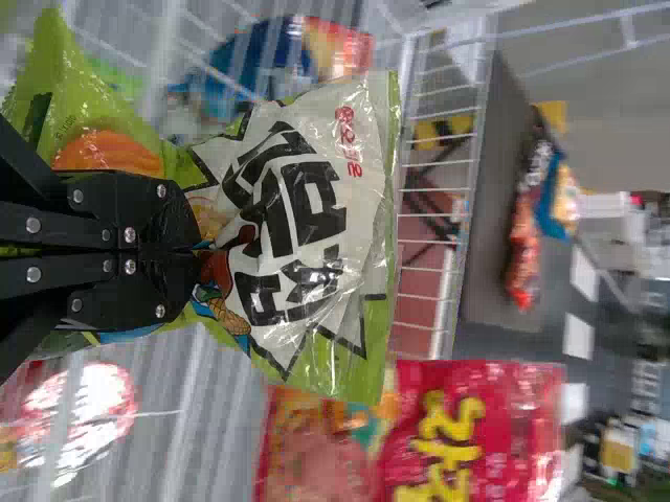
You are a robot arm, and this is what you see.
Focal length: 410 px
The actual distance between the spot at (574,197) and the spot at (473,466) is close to 1359 mm.
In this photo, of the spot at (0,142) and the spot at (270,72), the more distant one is the spot at (270,72).
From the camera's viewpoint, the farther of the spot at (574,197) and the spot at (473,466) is the spot at (574,197).
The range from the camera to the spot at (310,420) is 304 mm.
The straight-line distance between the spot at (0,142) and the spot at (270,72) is 332 mm.
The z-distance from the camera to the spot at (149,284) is 138 mm.
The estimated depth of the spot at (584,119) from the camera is 1494 mm.
